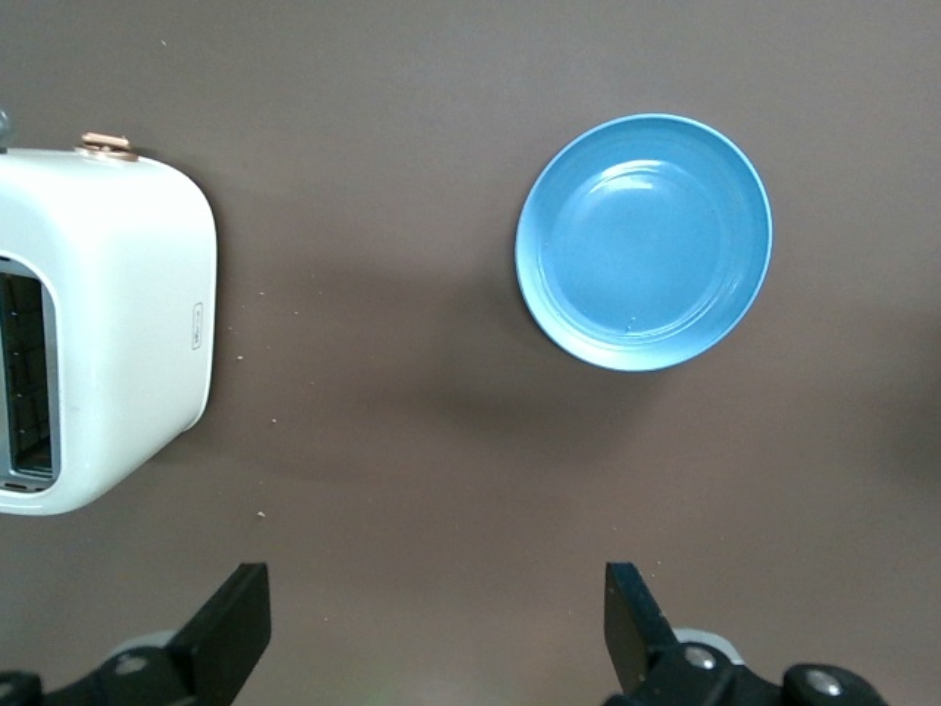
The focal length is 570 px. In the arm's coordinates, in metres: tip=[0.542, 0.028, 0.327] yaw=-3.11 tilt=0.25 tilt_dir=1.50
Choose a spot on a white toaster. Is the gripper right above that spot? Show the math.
White toaster: at (106, 231)
Going straight down, the gripper lands at: (471, 300)
Gap right in the picture ≈ -0.206 m
Gap up in the picture ≈ 0.080 m
Picture right, in the arm's axes = (cos(yaw), sin(yaw)) = (cos(-3.11), sin(-3.11)) = (-1.000, -0.032)
Picture up, in the arm's axes = (-sin(yaw), cos(yaw)) = (0.032, -1.000)
Move = gap right · picture right + gap up · picture up = -0.206 · (-1.000, -0.032) + 0.080 · (0.032, -1.000) = (0.209, -0.073) m
Goal = tip + move = (0.542, 0.028) + (0.209, -0.073) = (0.751, -0.045) m
Length of the move = √(0.209² + (-0.073)²) = 0.221 m
Lined up (within 0.02 m)? 0.221 ≥ 0.02, so no
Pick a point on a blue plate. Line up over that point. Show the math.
Blue plate: at (644, 231)
Going straight down, the gripper lands at: (471, 300)
Gap right in the picture ≈ 0.140 m
Gap up in the picture ≈ 0.056 m
Picture right, in the arm's axes = (cos(yaw), sin(yaw)) = (cos(-3.11), sin(-3.11)) = (-1.000, -0.032)
Picture up, in the arm's axes = (-sin(yaw), cos(yaw)) = (0.032, -1.000)
Move = gap right · picture right + gap up · picture up = 0.140 · (-1.000, -0.032) + 0.056 · (0.032, -1.000) = (-0.138, -0.060) m
Goal = tip + move = (0.542, 0.028) + (-0.138, -0.060) = (0.404, -0.032) m
Length of the move = √((-0.138)² + (-0.060)²) = 0.150 m
Already lined up (within 0.02 m)? 0.150 ≥ 0.02, so no
